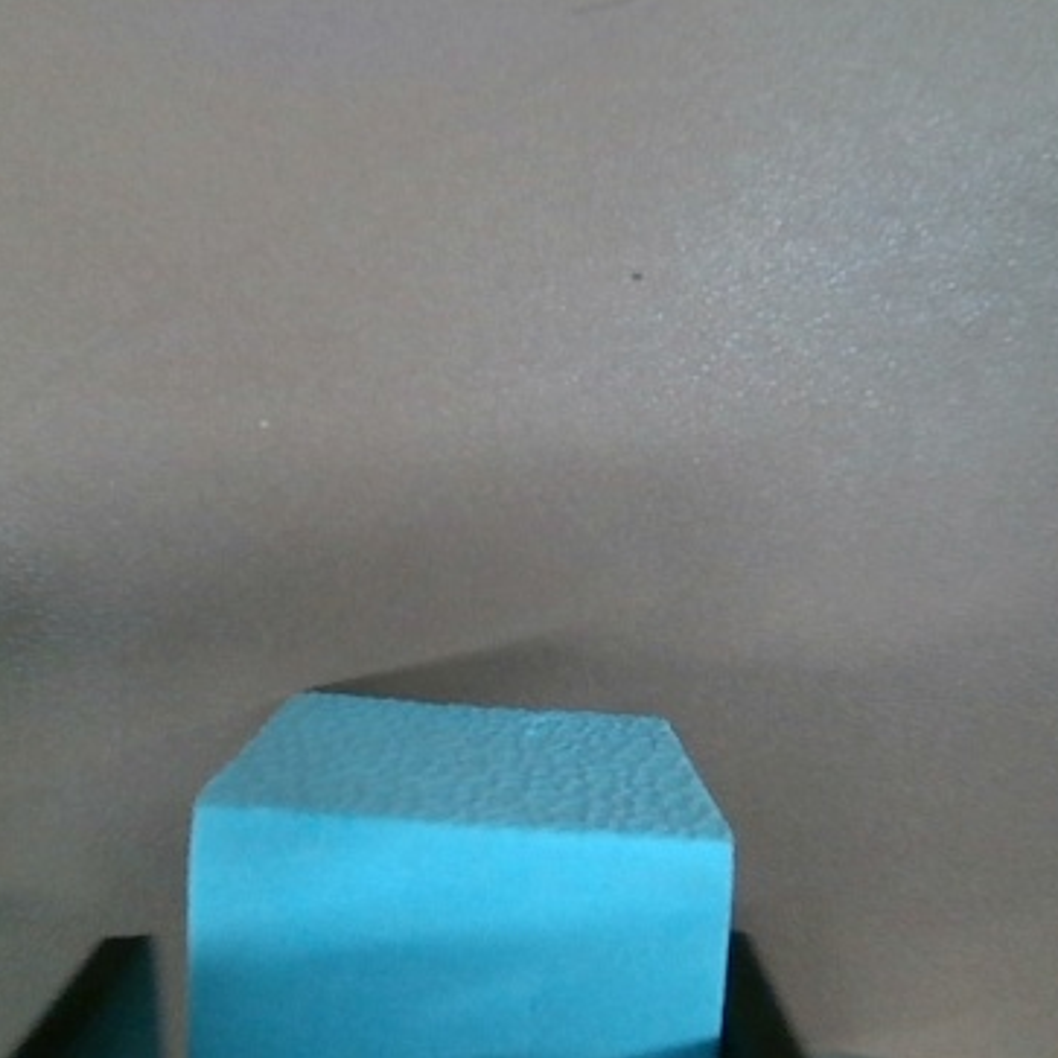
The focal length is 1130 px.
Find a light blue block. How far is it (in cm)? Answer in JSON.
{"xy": [459, 907], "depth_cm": 12.3}
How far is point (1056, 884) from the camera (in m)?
0.182
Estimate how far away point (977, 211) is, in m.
0.173
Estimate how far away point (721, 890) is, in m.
0.122
